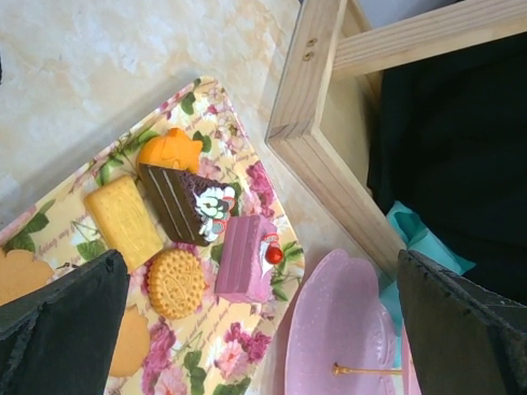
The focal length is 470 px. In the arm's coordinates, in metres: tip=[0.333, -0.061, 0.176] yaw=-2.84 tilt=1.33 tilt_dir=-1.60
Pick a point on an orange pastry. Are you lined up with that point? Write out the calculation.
Orange pastry: at (171, 151)
Going straight down, the gripper lands at: (10, 289)
Error right in the image ≈ 0.082 m
Error up in the image ≈ 0.100 m
Image right, in the arm's axes = (cos(yaw), sin(yaw)) = (cos(-2.84), sin(-2.84)) = (-0.955, -0.297)
Image up, in the arm's axes = (-sin(yaw), cos(yaw)) = (0.297, -0.955)
Move = error right * image right + error up * image up = 0.082 * (-0.955, -0.297) + 0.100 * (0.297, -0.955) = (-0.049, -0.120) m
Goal = tip + move = (0.333, -0.061) + (-0.049, -0.120) = (0.284, -0.181) m
Distance to move = sqrt((-0.049)^2 + (-0.120)^2) = 0.130 m
Lined up (within 0.02 m)? 0.130 >= 0.02, so no
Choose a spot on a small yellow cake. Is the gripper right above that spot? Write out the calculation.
Small yellow cake: at (114, 202)
Going straight down, the gripper lands at: (10, 289)
Error right in the image ≈ 0.048 m
Error up in the image ≈ 0.056 m
Image right, in the arm's axes = (cos(yaw), sin(yaw)) = (cos(-2.84), sin(-2.84)) = (-0.955, -0.297)
Image up, in the arm's axes = (-sin(yaw), cos(yaw)) = (0.297, -0.955)
Move = error right * image right + error up * image up = 0.048 * (-0.955, -0.297) + 0.056 * (0.297, -0.955) = (-0.029, -0.068) m
Goal = tip + move = (0.333, -0.061) + (-0.029, -0.068) = (0.304, -0.129) m
Distance to move = sqrt((-0.029)^2 + (-0.068)^2) = 0.074 m
Lined up (within 0.02 m)? 0.074 >= 0.02, so no
